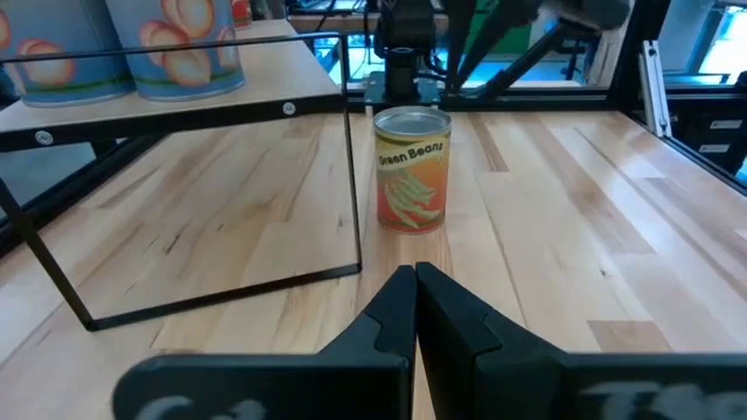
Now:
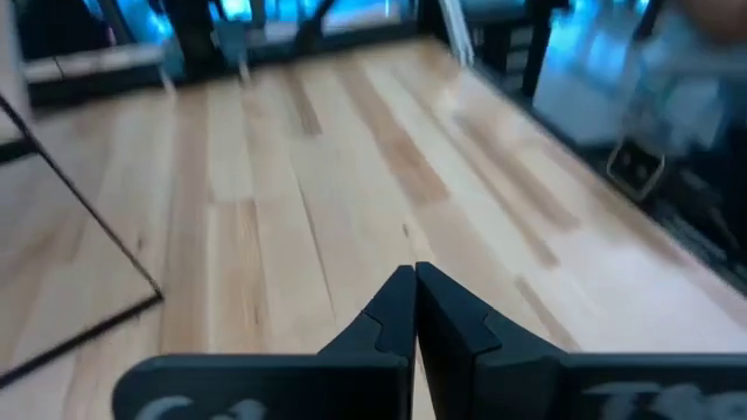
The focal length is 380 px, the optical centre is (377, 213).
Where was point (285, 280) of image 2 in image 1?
[474, 285]
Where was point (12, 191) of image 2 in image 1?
[246, 164]
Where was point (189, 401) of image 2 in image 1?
on the gripper
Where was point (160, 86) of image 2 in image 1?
[362, 111]
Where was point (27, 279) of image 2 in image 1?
[253, 227]
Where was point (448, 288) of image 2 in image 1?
on the gripper
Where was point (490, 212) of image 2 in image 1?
[707, 279]
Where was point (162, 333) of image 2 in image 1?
[359, 297]
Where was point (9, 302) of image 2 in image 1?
[241, 240]
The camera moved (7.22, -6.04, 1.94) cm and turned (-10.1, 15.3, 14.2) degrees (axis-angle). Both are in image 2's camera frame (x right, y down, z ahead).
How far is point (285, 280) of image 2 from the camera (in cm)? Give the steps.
In image 1: (474, 285)
Lens distortion: small
With the camera's turn undone = (474, 285) rotated by (10.1, -15.3, -14.2) degrees = (376, 204)
Parallax in x = 376 - 285 = 91 px
Pixels from centre = 376 - 377 = -1 px
Depth = (focal length * move right - pixels from centre * move ahead) / parallax = (380 * 7.22 - (-1) * 1.94) / 91 = (2743.6 - (-1.94)) / 91 = 2745.54 / 91 = 30.2 cm
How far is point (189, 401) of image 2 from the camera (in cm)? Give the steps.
In image 1: it moves with the camera, so can't triangulate
Depth by eye ≈ 3.6 cm
